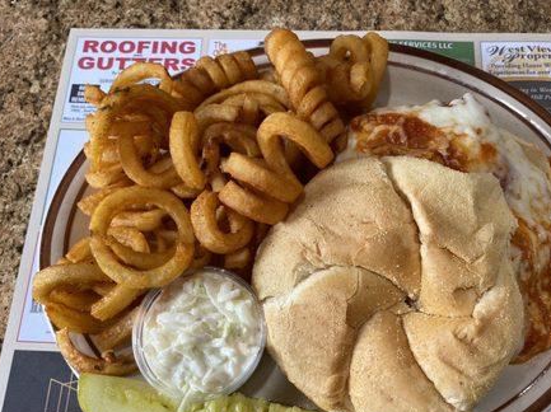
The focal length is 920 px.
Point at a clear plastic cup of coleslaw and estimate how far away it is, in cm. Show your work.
Location: (199, 336)
Edge pixels: (152, 385), (248, 285)
Size in the image = √((248 − 152)² + (385 − 285)²) = 139 px
Real size ≈ 7.2 cm
Distance = focal length × real size / size in the image = 920 × 7.2 / 139 = 47.7 cm
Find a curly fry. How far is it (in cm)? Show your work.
Location: (304, 84)
Edge pixels: (272, 31), (340, 146)
Size in the image = √((340 − 272)² + (146 − 31)²) = 134 px
Real size ≈ 7.2 cm
Distance = focal length × real size / size in the image = 920 × 7.2 / 134 = 49.4 cm
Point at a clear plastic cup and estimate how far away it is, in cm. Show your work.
Location: (148, 313)
Edge pixels: (132, 351), (266, 327)
Size in the image = √((266 − 132)² + (351 − 327)²) = 136 px
Real size ≈ 7.1 cm
Distance = focal length × real size / size in the image = 920 × 7.1 / 136 = 48.0 cm
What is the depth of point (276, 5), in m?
0.64
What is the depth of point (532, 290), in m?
0.49
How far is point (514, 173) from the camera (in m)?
0.50
